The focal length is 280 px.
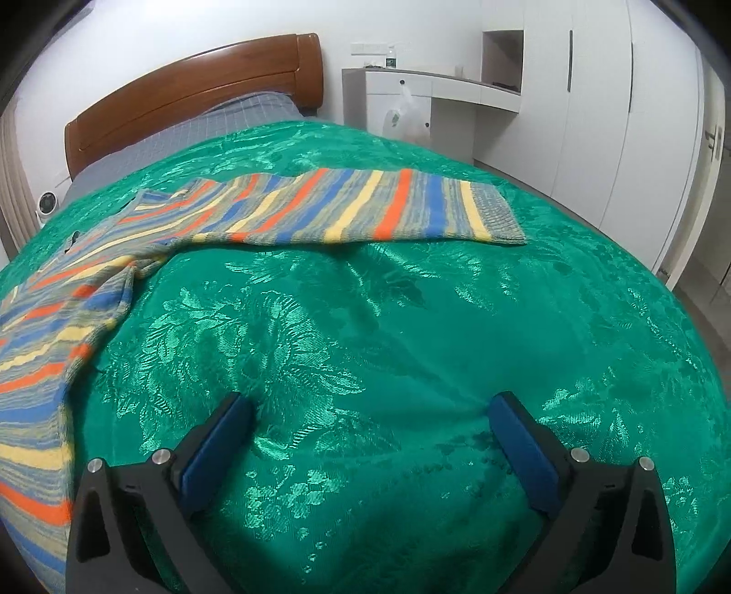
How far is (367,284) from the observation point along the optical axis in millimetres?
149

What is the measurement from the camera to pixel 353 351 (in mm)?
117

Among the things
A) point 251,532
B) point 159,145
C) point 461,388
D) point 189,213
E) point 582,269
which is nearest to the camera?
point 251,532

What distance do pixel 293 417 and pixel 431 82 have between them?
1.792m

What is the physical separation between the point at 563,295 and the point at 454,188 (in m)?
0.143

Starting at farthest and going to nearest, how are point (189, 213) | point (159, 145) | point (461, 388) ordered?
point (159, 145) > point (189, 213) > point (461, 388)

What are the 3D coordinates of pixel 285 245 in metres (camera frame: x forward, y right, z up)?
(0.173, -0.054, 0.044)

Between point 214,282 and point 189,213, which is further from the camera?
point 189,213

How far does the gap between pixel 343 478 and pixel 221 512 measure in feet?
0.147

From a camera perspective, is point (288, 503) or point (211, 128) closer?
point (288, 503)

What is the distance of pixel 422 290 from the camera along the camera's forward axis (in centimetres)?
13.7

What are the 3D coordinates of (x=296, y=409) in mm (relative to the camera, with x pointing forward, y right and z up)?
(97, -27, -36)

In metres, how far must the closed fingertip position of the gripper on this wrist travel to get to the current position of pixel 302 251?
0.094

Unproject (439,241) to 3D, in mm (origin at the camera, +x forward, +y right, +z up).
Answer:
(160, 42, 43)

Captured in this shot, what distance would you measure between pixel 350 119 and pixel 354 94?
19.3 cm

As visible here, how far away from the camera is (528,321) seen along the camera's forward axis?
0.379ft

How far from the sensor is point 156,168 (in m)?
0.549

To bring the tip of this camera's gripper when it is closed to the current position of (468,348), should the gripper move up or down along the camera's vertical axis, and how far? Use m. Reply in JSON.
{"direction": "up", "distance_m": 0.021}

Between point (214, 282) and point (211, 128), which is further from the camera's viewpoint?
point (211, 128)

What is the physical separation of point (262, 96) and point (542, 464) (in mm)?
1758

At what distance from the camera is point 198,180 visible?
0.994ft

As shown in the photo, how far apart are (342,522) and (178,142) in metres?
1.508

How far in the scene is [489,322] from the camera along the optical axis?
0.119m

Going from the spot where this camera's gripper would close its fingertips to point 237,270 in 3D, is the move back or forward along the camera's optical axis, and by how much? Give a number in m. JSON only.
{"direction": "forward", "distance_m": 0.026}

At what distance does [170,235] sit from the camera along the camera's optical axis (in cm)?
19.6

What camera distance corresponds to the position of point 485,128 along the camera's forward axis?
181.5cm

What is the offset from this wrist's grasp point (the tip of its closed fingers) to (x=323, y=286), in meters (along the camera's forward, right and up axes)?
(0.016, -0.025, 0.050)
